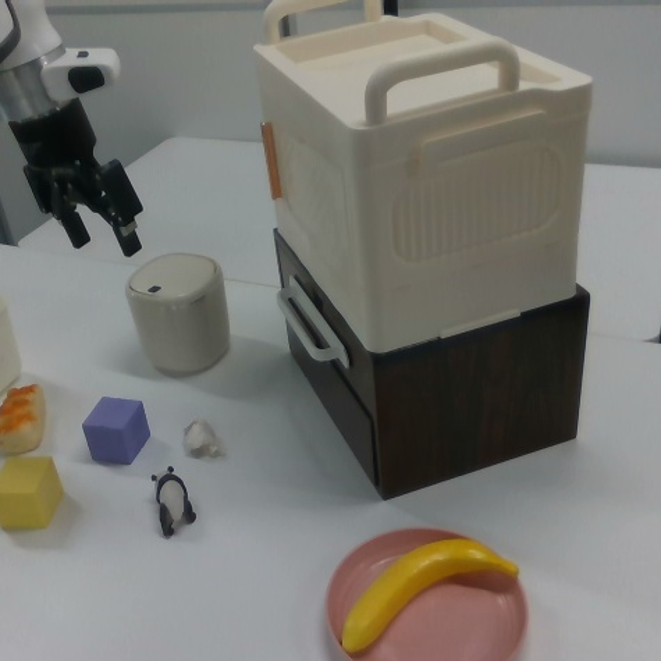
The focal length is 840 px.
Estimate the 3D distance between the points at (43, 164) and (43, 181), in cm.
8.4
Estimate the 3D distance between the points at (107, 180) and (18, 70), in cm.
12.9
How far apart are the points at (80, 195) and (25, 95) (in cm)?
11.6
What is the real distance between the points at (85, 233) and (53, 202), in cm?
6.0
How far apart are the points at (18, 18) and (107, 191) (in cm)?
17.6
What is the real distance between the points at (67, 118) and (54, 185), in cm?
8.4
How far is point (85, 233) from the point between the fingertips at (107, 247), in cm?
4.5
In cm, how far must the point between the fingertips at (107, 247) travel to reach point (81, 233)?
4.5
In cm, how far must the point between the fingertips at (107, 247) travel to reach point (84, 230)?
4.6
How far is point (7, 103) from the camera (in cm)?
80.6
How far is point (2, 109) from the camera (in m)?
0.814
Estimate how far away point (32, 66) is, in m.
0.789
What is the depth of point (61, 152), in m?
0.838
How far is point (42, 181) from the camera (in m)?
0.922
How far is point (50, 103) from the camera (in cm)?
80.9
